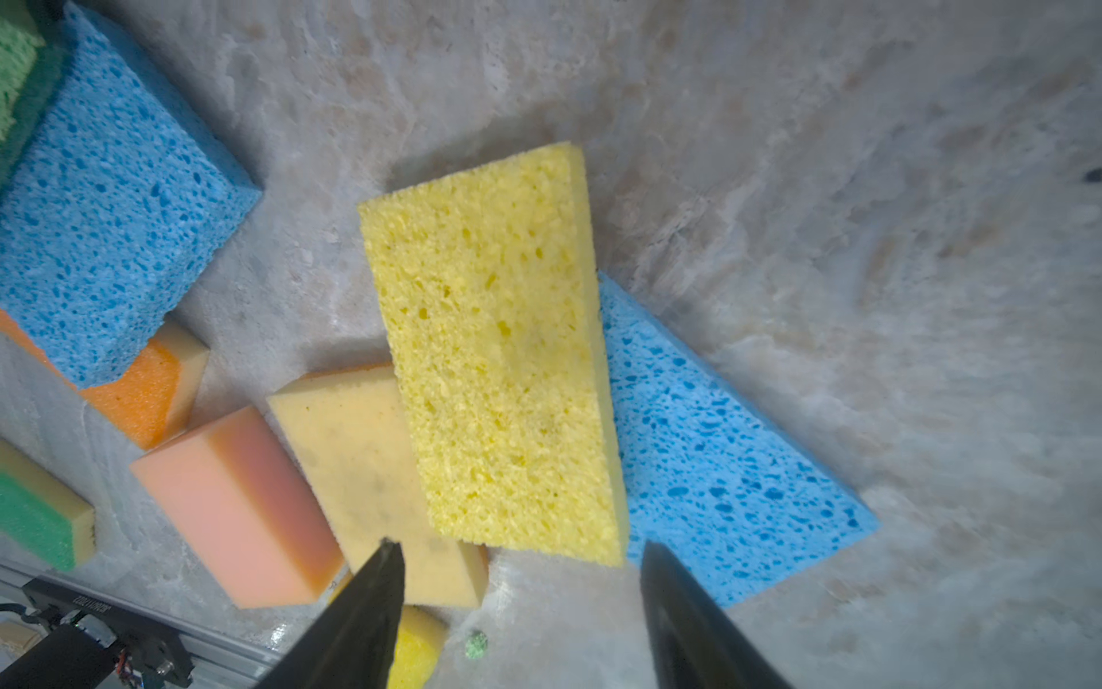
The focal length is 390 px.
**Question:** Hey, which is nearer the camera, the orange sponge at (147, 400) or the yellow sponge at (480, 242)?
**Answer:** the yellow sponge

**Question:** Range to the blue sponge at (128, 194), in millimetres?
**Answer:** approx. 146 mm

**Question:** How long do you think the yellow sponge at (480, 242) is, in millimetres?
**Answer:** approx. 120 mm

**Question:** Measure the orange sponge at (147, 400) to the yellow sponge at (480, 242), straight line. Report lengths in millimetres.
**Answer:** approx. 200 mm

